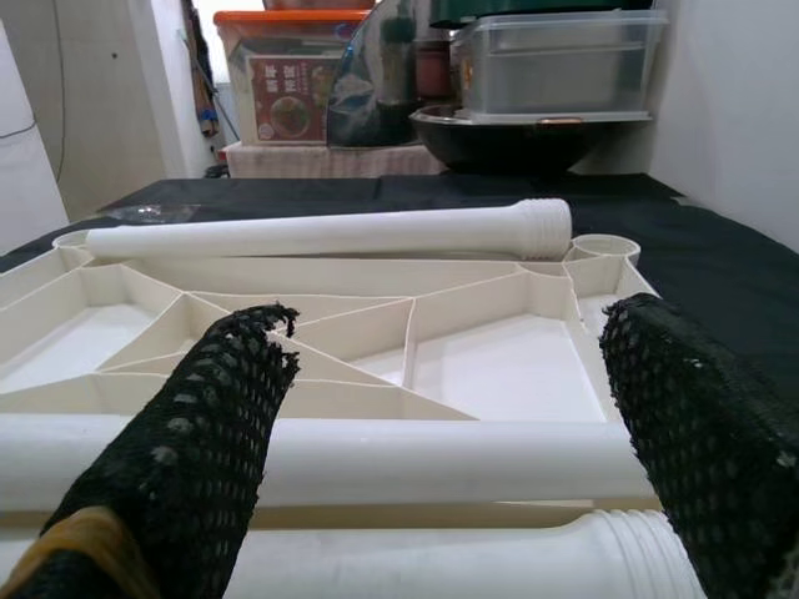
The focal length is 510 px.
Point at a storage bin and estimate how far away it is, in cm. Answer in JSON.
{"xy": [506, 74], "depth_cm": 72.2}
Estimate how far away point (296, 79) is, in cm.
104.0
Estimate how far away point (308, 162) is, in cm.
108.0
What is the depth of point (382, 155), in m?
1.06
